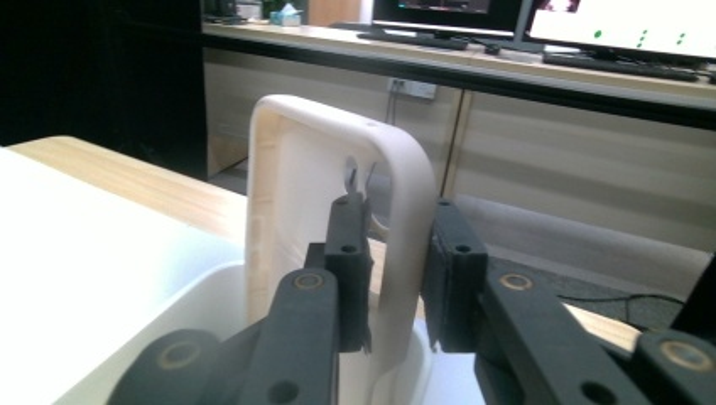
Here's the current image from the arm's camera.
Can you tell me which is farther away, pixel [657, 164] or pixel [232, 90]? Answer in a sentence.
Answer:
That would be pixel [232, 90].
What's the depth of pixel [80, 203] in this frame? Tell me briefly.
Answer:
1.2 feet, roughly.
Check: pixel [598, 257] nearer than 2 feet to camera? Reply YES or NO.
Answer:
NO.
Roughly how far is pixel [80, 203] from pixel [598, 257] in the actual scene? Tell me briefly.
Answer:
Somewhere around 5.6 feet.
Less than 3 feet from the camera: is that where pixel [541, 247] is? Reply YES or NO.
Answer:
NO.
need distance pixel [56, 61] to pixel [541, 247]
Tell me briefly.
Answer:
roughly 6.4 feet
